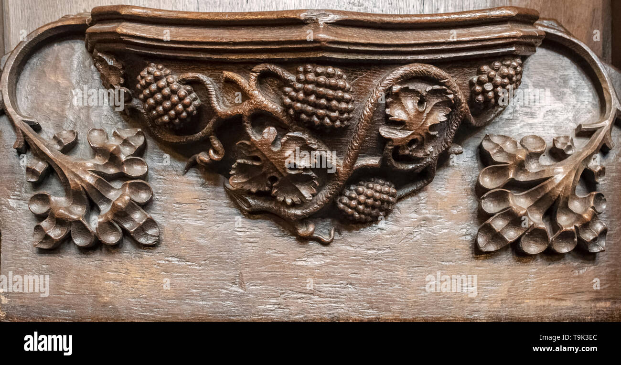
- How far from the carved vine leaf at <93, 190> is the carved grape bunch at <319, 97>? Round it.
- About 8 inches apart.
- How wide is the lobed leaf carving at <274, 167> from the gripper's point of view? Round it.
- Approximately 3 inches.
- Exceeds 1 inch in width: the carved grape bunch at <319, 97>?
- Yes
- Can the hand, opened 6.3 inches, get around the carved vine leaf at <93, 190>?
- Yes
